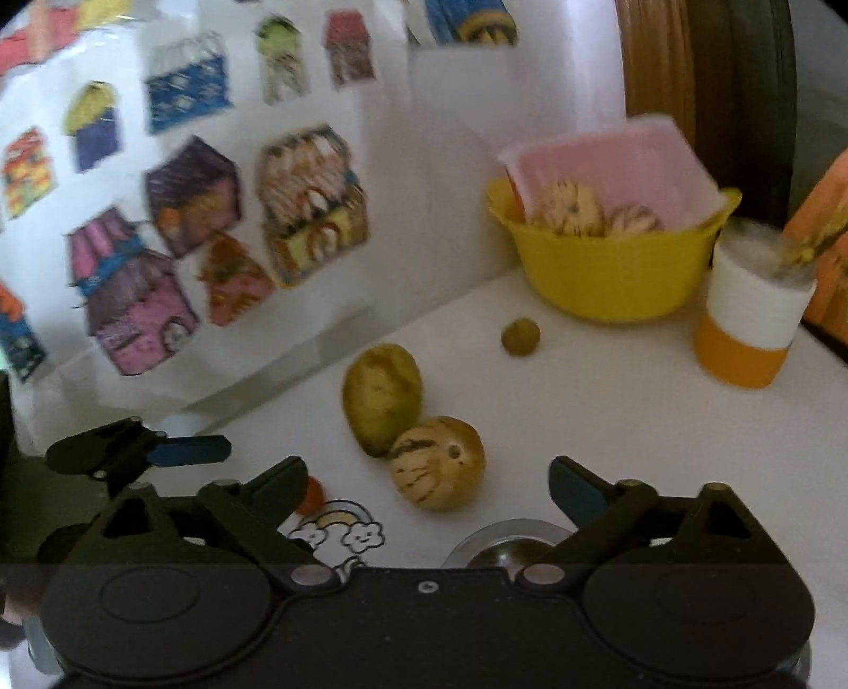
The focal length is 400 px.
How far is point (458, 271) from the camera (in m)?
0.364
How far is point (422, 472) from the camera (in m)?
0.187
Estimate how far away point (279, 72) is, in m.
0.189
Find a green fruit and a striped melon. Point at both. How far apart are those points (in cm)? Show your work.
Green fruit: pixel (382, 398), depth ≈ 22.7 cm
Striped melon: pixel (436, 464), depth ≈ 18.8 cm
Difference across the image ≈ 4.2 cm
Depth difference = 22.7 - 18.8 = 3.9 cm
Straight-line distance = √(difference across the image² + depth difference²) = √(4.2² + 3.9²) = 5.7 cm
